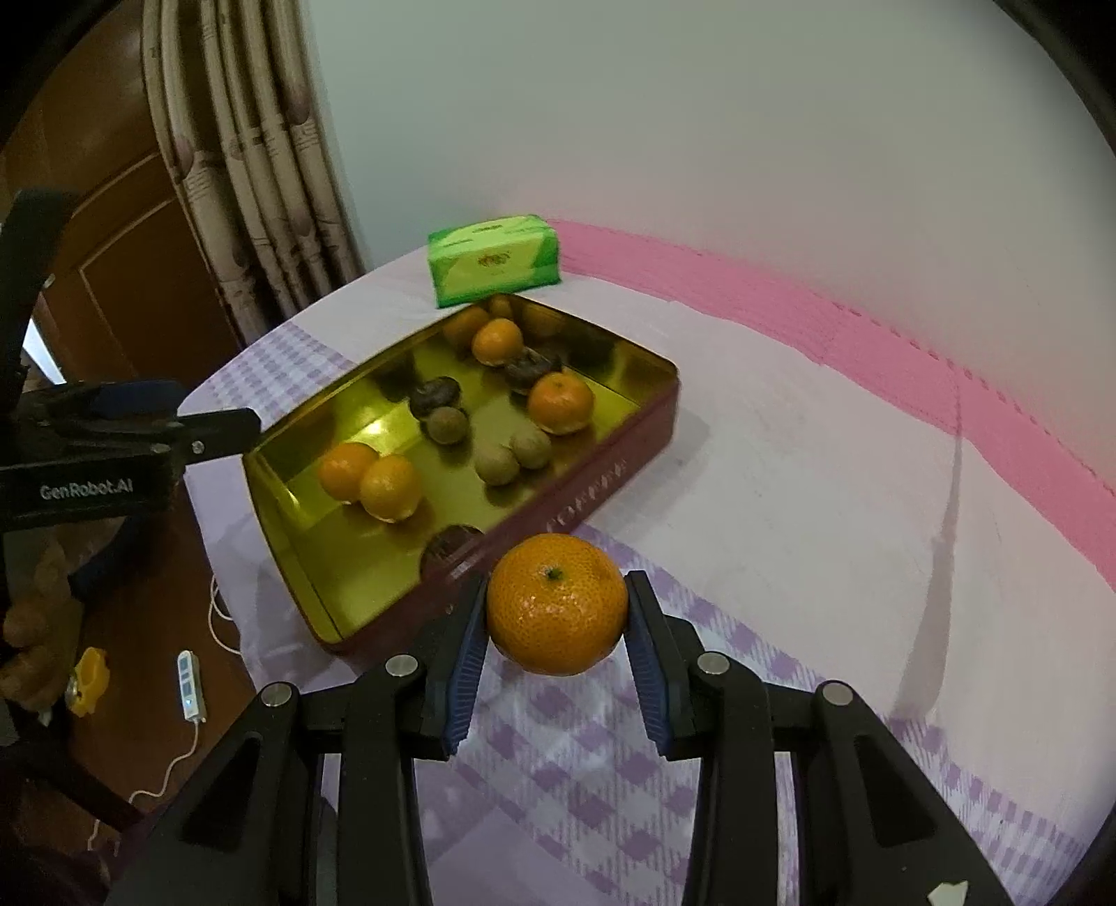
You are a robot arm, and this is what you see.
Would an on-camera flash light the tangerine near [556, 614] more strongly than the tissue pack?
A. no
B. yes

B.

Suppose the lens is sharp at the distance of the tissue pack. Is the tangerine near [556, 614] blurry from being behind the focus or in front of the focus?
A. in front of the focus
B. behind the focus

A.

